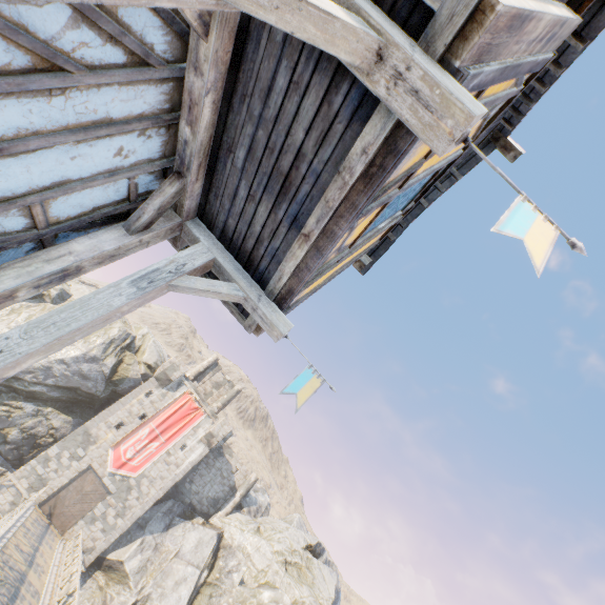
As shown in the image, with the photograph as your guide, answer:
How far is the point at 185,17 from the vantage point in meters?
2.30

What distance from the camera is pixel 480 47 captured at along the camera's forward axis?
1818 mm

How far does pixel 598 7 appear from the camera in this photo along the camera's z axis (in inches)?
138

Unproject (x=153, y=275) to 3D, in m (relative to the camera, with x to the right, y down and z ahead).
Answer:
(-1.56, -0.29, 3.52)

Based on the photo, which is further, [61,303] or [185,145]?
[61,303]

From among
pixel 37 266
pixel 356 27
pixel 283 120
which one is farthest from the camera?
pixel 37 266

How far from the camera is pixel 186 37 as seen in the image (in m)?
2.66

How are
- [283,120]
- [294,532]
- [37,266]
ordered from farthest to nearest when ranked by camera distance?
1. [294,532]
2. [37,266]
3. [283,120]

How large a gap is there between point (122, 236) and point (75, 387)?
3303 centimetres

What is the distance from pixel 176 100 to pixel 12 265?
2.10 meters

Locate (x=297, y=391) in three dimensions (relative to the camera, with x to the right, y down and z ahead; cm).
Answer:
(-6, 97, 368)

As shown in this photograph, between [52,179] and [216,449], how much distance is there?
37.9 metres

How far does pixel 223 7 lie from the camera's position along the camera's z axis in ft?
5.36

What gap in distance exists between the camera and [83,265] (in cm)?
338

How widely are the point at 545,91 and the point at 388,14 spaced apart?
441 centimetres

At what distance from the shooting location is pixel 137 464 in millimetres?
29503

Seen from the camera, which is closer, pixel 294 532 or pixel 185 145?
pixel 185 145

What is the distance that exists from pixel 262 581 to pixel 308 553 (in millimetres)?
6684

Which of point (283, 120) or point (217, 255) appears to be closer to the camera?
point (283, 120)

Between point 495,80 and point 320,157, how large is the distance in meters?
1.41

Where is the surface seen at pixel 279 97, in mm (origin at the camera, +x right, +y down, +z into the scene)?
(-176, -1577, 2581)

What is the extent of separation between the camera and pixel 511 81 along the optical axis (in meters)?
3.25

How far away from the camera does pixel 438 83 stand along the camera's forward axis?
169cm
